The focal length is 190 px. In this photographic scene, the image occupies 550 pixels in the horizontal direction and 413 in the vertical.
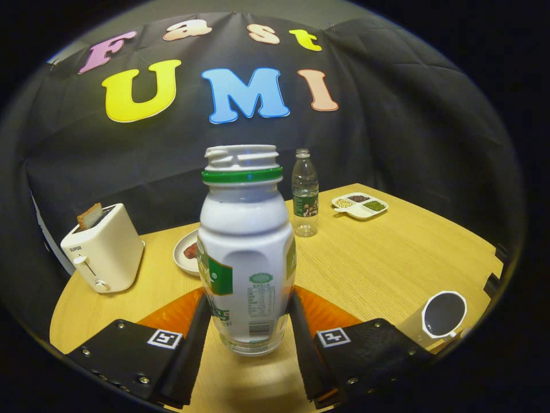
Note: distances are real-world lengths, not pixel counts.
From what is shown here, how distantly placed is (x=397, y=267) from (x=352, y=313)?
0.151m

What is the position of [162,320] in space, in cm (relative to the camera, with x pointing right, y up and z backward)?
(-6.1, -7.4, -7.2)

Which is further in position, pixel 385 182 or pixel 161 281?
pixel 385 182

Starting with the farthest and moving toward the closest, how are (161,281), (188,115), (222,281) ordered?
(188,115), (161,281), (222,281)

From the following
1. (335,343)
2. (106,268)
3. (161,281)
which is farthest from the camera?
(161,281)

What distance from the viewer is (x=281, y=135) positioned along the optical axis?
680 millimetres

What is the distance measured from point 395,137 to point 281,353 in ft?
3.289

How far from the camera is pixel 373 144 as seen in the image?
33.50 inches

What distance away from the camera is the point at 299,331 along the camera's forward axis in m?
0.080

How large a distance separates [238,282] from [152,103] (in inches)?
26.12

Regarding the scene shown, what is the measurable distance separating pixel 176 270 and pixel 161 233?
229mm

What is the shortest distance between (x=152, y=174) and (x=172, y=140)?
0.465 feet

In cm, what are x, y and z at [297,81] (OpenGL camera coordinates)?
(11.3, 60.5, -62.3)

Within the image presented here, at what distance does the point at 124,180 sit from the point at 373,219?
2.546ft

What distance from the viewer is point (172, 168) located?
0.537 meters

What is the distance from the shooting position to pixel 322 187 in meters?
0.860

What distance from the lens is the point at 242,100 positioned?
0.566 metres

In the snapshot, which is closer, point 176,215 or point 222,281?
point 222,281

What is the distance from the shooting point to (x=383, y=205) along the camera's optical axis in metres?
0.518

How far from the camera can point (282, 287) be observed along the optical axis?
9.4 cm

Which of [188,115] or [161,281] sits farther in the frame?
[188,115]

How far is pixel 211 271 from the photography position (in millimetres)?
84

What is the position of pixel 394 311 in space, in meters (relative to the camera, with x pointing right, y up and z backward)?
(0.192, -0.179, -0.199)
